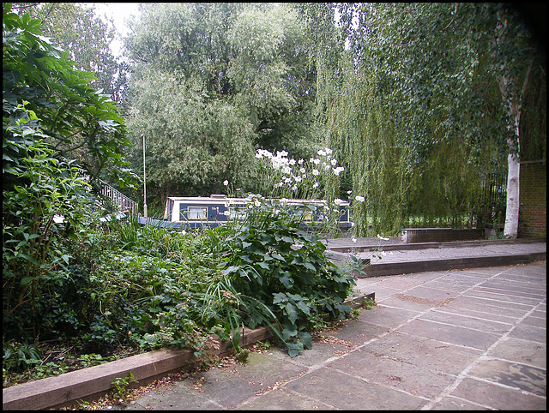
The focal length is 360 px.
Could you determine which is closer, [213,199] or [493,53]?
[493,53]

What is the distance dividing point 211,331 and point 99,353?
84 centimetres

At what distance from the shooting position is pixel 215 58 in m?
11.8

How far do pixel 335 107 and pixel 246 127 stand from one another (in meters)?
5.87

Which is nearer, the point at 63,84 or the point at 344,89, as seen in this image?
the point at 63,84

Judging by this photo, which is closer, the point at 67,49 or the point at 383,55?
the point at 67,49

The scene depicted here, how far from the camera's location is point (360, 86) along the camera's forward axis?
9727mm

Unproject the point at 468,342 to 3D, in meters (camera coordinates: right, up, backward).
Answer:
(1.69, -1.18, -3.15)

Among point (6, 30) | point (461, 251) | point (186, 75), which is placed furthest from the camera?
point (186, 75)

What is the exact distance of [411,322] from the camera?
381 centimetres

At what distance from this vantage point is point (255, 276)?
10.5 ft

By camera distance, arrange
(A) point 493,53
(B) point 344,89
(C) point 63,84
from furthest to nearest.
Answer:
1. (B) point 344,89
2. (C) point 63,84
3. (A) point 493,53

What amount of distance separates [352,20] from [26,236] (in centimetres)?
479

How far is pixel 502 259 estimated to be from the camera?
4945 millimetres

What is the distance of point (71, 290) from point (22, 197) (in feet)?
2.95

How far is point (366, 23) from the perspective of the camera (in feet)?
14.6

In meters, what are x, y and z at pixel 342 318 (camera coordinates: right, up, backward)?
(0.72, -1.19, -3.84)

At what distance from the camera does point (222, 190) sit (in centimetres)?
1859

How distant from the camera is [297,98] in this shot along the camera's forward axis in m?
18.4

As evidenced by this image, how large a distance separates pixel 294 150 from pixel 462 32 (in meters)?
16.6

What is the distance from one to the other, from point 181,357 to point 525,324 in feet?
6.93

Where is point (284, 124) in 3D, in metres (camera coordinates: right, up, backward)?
(0.53, 4.40, -19.42)

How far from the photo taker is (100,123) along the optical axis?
3.30 m
